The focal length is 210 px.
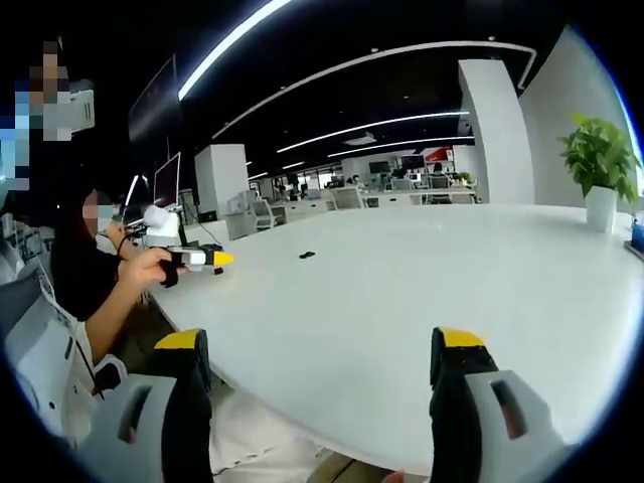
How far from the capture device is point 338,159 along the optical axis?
15.595 feet

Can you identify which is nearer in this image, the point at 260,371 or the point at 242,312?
the point at 260,371

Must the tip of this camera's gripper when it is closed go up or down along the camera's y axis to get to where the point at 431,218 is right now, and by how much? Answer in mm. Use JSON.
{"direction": "up", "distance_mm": 127}

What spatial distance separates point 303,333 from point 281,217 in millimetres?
3178

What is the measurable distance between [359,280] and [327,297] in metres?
0.066

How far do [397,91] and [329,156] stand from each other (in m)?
2.266

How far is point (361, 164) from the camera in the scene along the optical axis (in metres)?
4.798

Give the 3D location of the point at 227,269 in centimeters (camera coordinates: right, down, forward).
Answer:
(-22.6, 7.4, 46.8)

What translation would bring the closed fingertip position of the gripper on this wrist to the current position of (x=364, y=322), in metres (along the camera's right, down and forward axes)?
(0.036, 0.037, 0.087)

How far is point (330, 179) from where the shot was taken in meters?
4.862

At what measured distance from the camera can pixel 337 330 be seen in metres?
0.208

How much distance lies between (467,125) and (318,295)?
5.982 metres

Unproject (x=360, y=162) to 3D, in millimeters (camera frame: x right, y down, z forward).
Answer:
(938, -1835, 4794)

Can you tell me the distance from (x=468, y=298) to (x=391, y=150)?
5459mm

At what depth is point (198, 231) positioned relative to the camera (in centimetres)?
182.8

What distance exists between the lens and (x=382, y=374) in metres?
0.138

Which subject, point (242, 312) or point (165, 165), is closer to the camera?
point (242, 312)

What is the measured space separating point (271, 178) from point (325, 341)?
5.170 meters

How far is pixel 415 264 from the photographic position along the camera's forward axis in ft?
1.125

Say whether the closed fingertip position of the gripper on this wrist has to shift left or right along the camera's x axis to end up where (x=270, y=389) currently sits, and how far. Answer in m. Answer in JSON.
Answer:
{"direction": "left", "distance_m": 0.053}

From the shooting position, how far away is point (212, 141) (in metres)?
3.951

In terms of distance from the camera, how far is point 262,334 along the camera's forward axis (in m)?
0.214

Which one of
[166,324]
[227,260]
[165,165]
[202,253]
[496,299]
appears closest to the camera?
[496,299]

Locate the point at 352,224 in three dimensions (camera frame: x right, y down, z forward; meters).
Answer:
(0.116, -0.051, 0.784)

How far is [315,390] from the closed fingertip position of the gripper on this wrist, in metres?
0.066

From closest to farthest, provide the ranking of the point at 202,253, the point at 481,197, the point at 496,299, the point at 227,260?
the point at 496,299 → the point at 202,253 → the point at 227,260 → the point at 481,197
